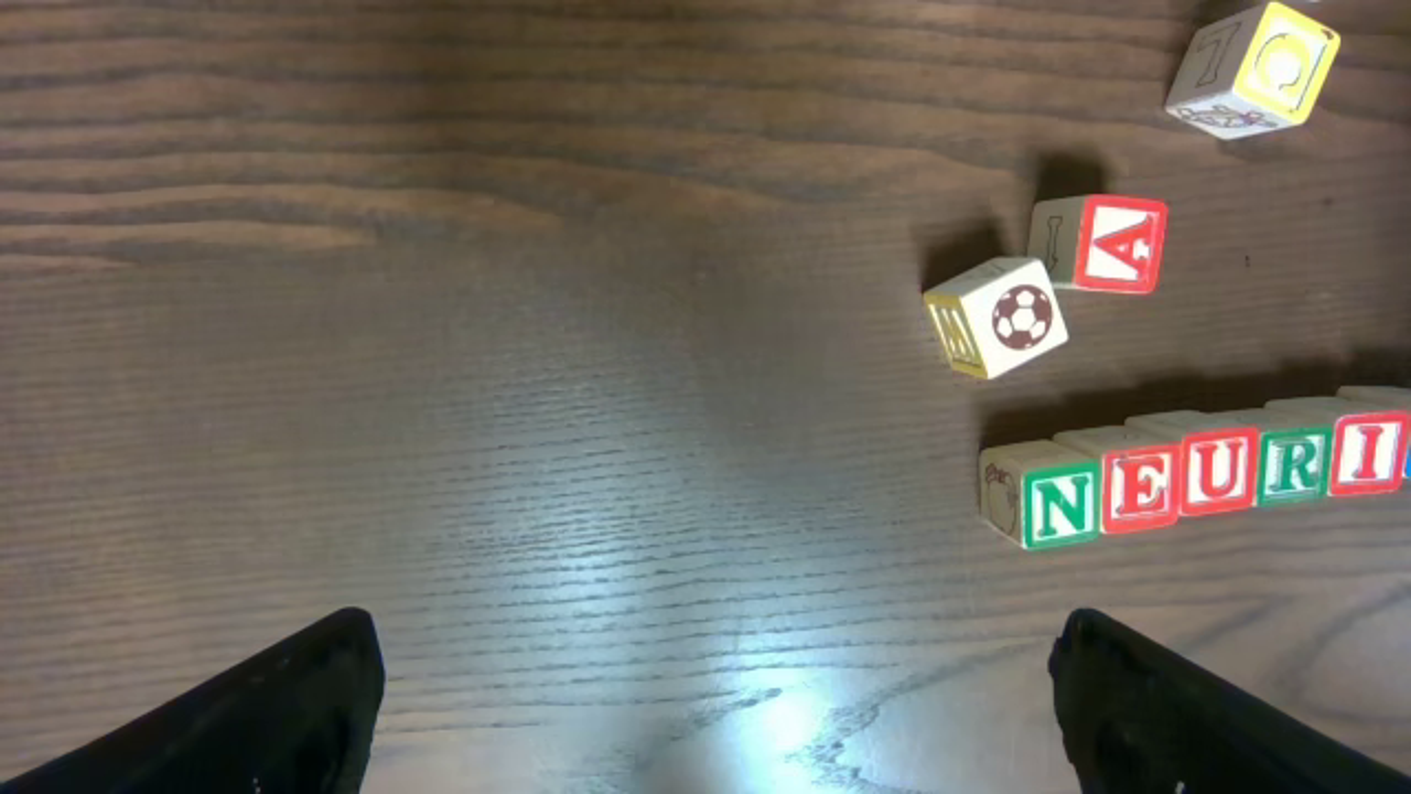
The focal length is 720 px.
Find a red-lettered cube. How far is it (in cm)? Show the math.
Location: (1094, 232)
Opposite edges: (1091, 290), (1101, 194)
Apparent span = √((1101 − 1091)² + (290 − 194)²) = 97 px
True span ≈ 3.1 cm
Distance from the camera = focal length × true span / apparent span = 720 × 3.1 / 97 = 23.0 cm
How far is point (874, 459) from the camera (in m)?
0.266
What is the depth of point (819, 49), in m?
0.239
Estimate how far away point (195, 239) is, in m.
0.225
